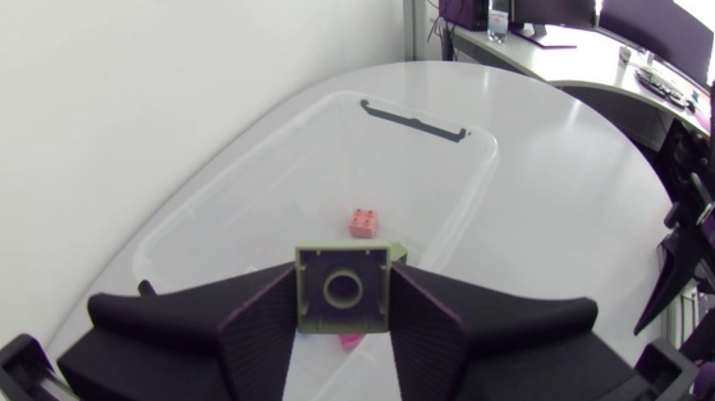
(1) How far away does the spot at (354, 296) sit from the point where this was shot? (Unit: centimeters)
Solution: 9.5 centimetres
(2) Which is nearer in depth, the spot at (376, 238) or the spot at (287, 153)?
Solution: The spot at (287, 153)
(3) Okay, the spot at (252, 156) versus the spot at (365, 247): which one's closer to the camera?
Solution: The spot at (365, 247)
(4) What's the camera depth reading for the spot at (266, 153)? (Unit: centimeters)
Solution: 26.2 centimetres
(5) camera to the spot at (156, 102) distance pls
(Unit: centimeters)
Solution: 40.3 centimetres
